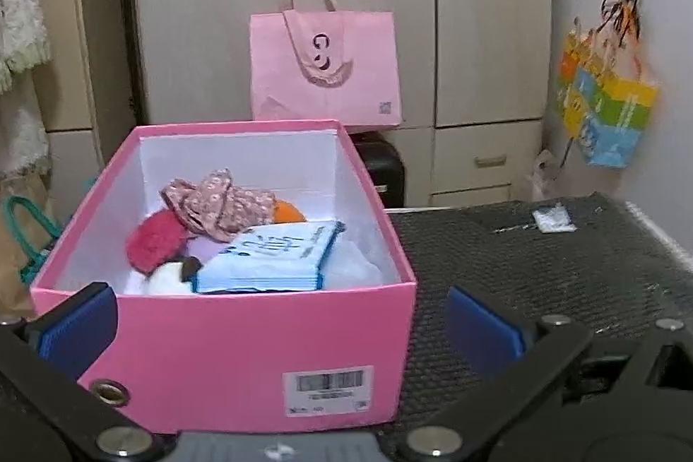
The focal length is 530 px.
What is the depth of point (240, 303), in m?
0.249
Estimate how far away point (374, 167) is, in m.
1.069
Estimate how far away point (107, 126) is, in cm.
136.8
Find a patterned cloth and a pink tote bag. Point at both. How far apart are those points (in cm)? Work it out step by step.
Patterned cloth: pixel (216, 208), depth ≈ 43.1 cm
Pink tote bag: pixel (314, 65), depth ≈ 109.4 cm
Difference in the image plane ≈ 27.7 cm
Depth difference = 109.4 - 43.1 = 66.3 cm
Straight-line distance = √(difference in the image plane² + depth difference²) = √(27.7² + 66.3²) = 71.9 cm
